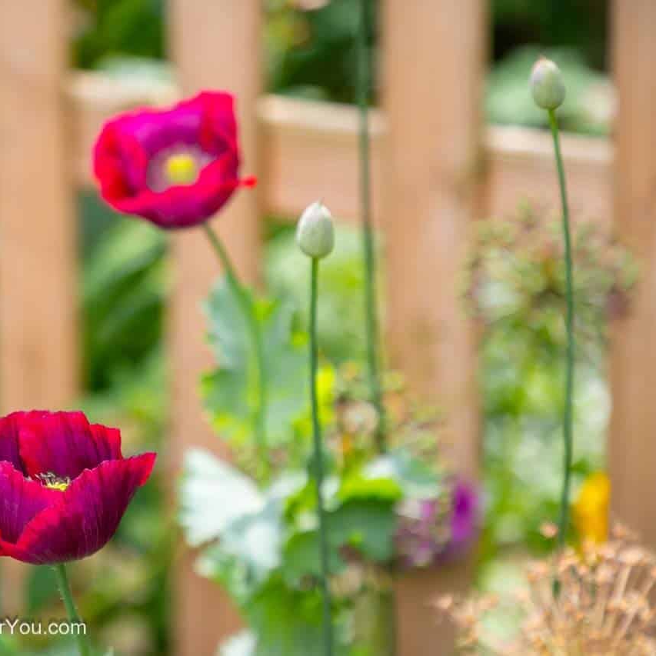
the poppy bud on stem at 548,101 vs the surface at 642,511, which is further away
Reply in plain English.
My answer is the surface at 642,511.
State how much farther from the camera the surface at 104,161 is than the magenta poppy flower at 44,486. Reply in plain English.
0.6 feet.
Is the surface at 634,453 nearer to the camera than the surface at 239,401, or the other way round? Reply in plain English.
The surface at 239,401 is closest.
